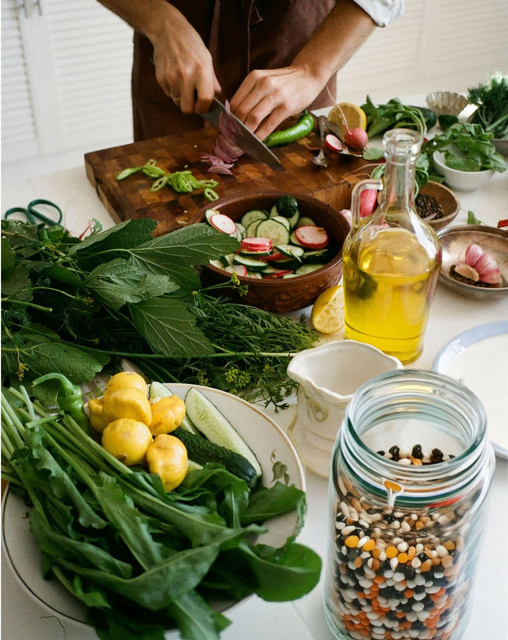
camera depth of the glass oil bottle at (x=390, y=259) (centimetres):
110.8
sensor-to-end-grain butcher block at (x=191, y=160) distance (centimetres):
154.5
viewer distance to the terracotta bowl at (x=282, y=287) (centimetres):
117.5
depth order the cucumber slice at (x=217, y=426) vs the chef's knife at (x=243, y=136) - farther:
chef's knife
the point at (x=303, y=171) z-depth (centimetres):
150.1
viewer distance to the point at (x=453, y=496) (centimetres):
84.4
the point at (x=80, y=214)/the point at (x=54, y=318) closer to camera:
point at (x=54, y=318)
